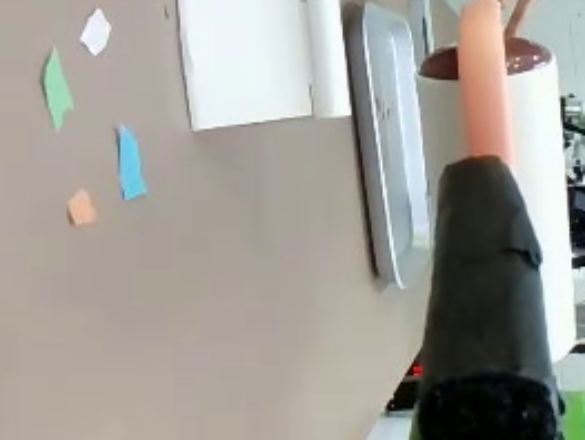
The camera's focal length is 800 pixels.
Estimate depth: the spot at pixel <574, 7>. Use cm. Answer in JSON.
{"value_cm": 383.0}
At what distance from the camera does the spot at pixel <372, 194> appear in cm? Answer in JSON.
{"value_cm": 96.5}
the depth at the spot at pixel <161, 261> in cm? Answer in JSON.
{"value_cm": 48.2}
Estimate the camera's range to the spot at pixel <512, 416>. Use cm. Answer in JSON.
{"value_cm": 9.8}
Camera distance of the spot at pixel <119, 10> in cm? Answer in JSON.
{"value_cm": 45.1}
